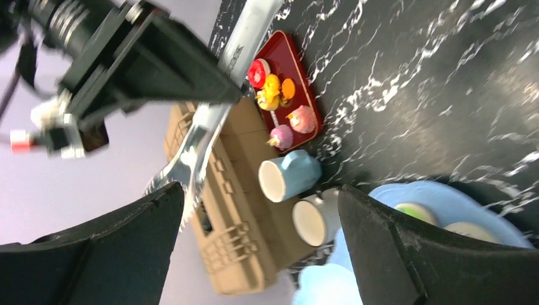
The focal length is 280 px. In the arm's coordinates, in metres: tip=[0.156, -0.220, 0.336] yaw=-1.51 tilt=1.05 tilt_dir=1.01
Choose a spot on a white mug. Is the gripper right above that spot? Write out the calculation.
White mug: pixel (315, 211)
Where the gripper would land: (483, 116)
Offset right in the image ≈ -0.171 m
Offset up in the image ≈ -0.182 m
Image right, in the arm's axes = (cos(yaw), sin(yaw)) = (cos(-1.51), sin(-1.51)) = (0.061, -0.998)
Image up, in the arm's axes = (-sin(yaw), cos(yaw)) = (0.998, 0.061)
Move = offset right · image right + offset up · image up = -0.171 · (0.061, -0.998) + (-0.182) · (0.998, 0.061) = (-0.192, 0.160) m
Goal = tip + move = (0.156, -0.220) + (-0.192, 0.160) = (-0.036, -0.060) m
Length of the move = √((-0.192)² + 0.160²) = 0.250 m
Lined up (within 0.02 m)? 0.250 ≥ 0.02, so no
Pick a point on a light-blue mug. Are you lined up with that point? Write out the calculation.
Light-blue mug: pixel (288, 173)
Where the gripper would land: (483, 116)
Offset right in the image ≈ -0.246 m
Offset up in the image ≈ -0.137 m
Image right, in the arm's axes = (cos(yaw), sin(yaw)) = (cos(-1.51), sin(-1.51)) = (0.061, -0.998)
Image up, in the arm's axes = (-sin(yaw), cos(yaw)) = (0.998, 0.061)
Move = offset right · image right + offset up · image up = -0.246 · (0.061, -0.998) + (-0.137) · (0.998, 0.061) = (-0.152, 0.237) m
Goal = tip + move = (0.156, -0.220) + (-0.152, 0.237) = (0.004, 0.017) m
Length of the move = √((-0.152)² + 0.237²) = 0.282 m
Lined up (within 0.02 m)? 0.282 ≥ 0.02, so no
